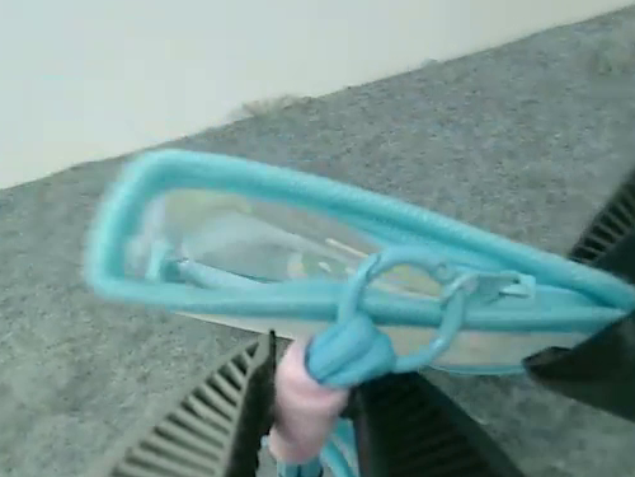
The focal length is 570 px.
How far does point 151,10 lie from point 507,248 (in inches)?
14.79

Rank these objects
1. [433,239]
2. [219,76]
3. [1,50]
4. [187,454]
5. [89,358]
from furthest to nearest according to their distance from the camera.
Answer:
1. [219,76]
2. [1,50]
3. [89,358]
4. [433,239]
5. [187,454]

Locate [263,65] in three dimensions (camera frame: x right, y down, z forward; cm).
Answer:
(-4.3, -13.8, 46.3)

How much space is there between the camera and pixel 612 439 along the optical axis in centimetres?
23.2

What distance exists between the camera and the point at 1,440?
0.291m

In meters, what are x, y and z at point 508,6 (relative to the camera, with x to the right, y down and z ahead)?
(0.163, -0.196, 0.484)

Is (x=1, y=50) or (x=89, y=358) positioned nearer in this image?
(x=89, y=358)

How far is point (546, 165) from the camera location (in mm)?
371

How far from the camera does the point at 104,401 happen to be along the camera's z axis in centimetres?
29.7

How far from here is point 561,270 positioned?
4.81 inches

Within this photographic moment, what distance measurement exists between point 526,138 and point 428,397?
33.4 centimetres

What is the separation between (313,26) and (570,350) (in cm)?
37.7

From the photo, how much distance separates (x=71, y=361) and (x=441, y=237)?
27.1 centimetres

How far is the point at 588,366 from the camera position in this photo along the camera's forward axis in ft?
0.409

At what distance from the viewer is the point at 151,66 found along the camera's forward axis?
44.2 centimetres

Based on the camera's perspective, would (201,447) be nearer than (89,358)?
Yes

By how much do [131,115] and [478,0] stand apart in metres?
0.296

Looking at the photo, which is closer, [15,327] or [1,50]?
[15,327]

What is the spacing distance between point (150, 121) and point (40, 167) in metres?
0.093

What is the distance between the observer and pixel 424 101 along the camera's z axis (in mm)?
458

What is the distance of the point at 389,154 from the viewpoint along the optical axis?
1.354 ft

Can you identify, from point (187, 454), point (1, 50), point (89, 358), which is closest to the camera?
point (187, 454)

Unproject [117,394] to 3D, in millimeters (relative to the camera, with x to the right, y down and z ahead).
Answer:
(-102, 80, 299)
